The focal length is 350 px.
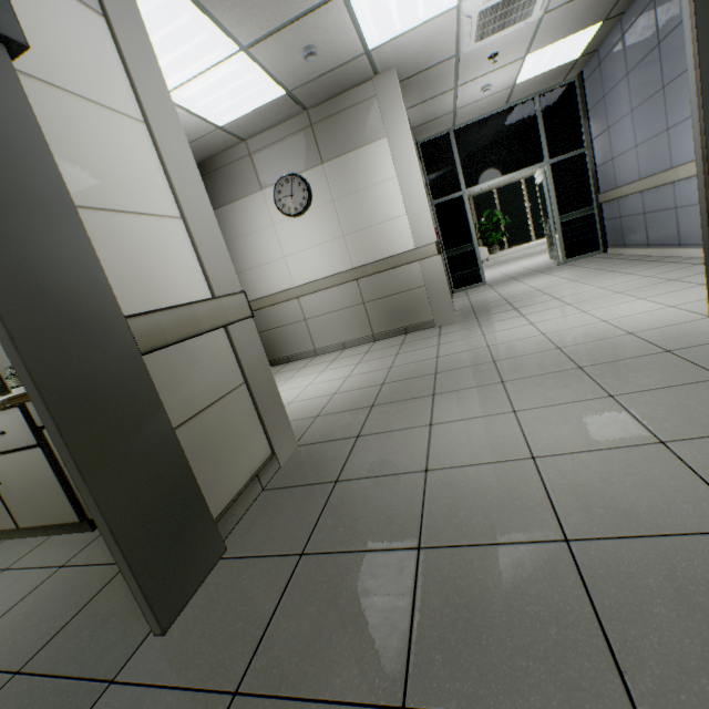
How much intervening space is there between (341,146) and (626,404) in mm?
4548

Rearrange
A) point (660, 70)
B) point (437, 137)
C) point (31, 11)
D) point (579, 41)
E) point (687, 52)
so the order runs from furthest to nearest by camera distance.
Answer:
point (437, 137) → point (579, 41) → point (660, 70) → point (687, 52) → point (31, 11)

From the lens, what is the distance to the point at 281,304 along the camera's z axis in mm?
5656

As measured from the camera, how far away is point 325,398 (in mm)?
3455

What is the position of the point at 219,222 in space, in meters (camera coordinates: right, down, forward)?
(-2.10, -2.06, 5.52)

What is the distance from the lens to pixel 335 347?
18.4ft

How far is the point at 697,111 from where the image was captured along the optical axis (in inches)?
81.2

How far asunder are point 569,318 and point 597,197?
4.79m

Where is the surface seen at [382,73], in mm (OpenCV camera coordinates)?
(352, -3503, 4422)

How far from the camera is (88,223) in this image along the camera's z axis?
146 cm

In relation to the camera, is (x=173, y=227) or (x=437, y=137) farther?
(x=437, y=137)

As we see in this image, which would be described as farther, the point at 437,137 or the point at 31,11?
the point at 437,137

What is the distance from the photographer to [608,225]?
671 centimetres

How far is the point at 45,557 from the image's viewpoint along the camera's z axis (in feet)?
6.88

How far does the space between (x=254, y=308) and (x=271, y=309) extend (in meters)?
0.29

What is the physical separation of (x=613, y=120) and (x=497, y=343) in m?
5.09

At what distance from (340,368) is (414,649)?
139 inches

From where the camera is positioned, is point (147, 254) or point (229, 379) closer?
point (147, 254)

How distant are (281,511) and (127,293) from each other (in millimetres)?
1277

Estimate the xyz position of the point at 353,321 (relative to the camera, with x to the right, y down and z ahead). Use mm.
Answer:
(-9, -502, 5445)

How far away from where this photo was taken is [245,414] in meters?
2.13

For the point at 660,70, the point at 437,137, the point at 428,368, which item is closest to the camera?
the point at 428,368

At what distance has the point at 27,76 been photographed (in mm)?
1356
